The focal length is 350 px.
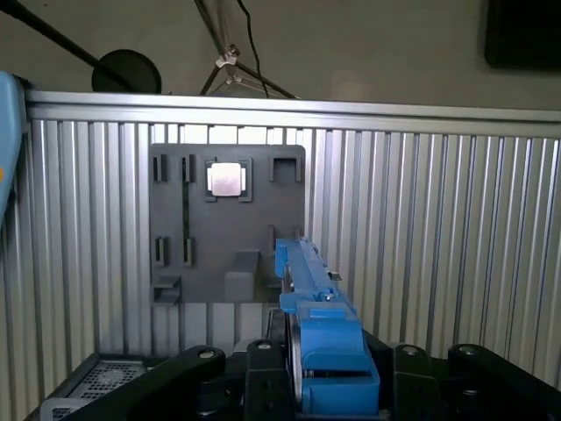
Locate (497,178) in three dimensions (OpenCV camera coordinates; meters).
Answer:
(0.307, -0.052, 0.486)

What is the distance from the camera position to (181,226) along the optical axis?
461 mm

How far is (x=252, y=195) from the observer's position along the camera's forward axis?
460 millimetres

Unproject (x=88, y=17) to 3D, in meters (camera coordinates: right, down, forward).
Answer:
(-0.670, -0.691, 1.202)

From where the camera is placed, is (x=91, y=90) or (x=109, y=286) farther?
(x=91, y=90)

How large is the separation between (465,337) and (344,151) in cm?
31.9

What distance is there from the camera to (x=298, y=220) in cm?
47.0

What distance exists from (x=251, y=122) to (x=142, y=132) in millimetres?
146

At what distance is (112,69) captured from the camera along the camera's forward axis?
3.802 ft

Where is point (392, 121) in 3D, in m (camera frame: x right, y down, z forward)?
(0.152, -0.128, 0.471)

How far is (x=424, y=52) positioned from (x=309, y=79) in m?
0.44

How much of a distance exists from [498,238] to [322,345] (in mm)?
475

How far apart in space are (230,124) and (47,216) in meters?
0.27

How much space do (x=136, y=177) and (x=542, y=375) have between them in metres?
0.65

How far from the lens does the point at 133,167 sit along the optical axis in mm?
462

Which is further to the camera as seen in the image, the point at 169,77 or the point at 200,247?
the point at 169,77

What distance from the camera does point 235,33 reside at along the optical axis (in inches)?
48.33

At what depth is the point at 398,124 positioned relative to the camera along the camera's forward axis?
1.546 feet

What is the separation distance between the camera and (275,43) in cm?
123.5

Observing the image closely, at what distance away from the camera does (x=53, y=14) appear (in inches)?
47.19

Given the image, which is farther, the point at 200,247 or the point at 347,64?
the point at 347,64
